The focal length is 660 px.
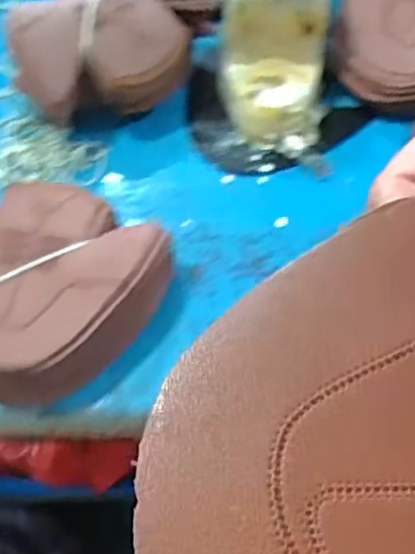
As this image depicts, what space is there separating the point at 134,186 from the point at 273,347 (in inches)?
21.21

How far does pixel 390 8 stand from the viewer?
73.6 cm

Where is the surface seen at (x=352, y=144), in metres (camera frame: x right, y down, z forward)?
(0.149, -0.133, 0.698)

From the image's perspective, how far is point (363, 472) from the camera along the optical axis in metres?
0.138

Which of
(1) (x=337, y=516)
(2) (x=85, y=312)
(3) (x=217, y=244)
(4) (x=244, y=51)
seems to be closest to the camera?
(1) (x=337, y=516)

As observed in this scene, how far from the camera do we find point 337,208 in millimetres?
652

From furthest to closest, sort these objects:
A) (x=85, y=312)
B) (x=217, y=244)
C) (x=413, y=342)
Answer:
(x=217, y=244), (x=85, y=312), (x=413, y=342)

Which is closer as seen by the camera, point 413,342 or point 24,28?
point 413,342

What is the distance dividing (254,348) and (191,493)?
0.121ft

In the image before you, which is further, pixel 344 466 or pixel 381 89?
pixel 381 89

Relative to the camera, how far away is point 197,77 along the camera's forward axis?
2.479ft

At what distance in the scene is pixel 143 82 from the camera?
69.7cm

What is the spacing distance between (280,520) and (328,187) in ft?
1.852

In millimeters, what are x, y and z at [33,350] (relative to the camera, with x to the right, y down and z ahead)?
(-136, 58, 512)

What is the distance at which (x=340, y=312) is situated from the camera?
15.9 cm

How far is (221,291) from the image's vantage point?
61.1 centimetres

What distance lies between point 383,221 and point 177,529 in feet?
0.312

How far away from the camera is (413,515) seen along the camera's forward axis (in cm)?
13.3

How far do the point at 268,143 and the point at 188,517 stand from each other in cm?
59.5

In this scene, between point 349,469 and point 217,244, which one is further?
point 217,244

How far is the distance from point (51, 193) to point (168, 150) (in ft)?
0.500

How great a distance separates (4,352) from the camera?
51.3cm

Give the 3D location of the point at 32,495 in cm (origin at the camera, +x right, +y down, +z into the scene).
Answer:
(-29.9, 37.4, 109.6)
